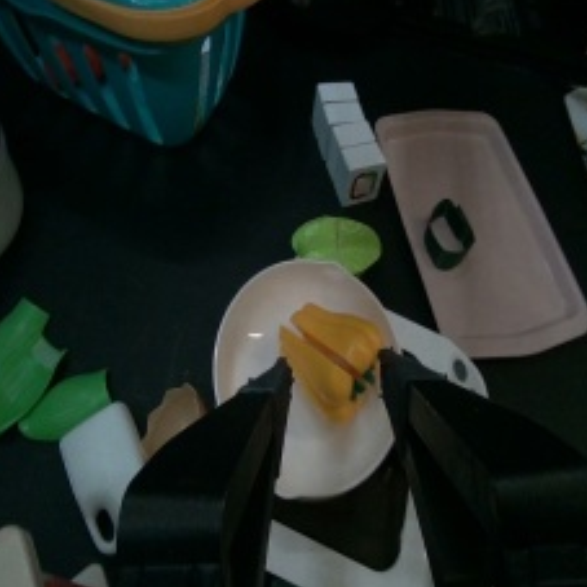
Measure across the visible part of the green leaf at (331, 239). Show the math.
Actual size ≈ 7.1 cm
Endpoints: (299, 229), (380, 255)
Size in the image = √((380 - 299)² + (255 - 229)²) = 85 px
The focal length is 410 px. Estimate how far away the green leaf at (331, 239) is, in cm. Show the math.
Distance from the camera = focal length × actual size / size in the image = 410 × 7.1 / 85 = 34.2 cm
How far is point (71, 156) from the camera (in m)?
0.376
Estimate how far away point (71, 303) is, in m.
0.314
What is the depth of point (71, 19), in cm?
32.1
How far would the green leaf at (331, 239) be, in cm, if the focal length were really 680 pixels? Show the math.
Distance from the camera = focal length × actual size / size in the image = 680 × 7.1 / 85 = 56.8 cm
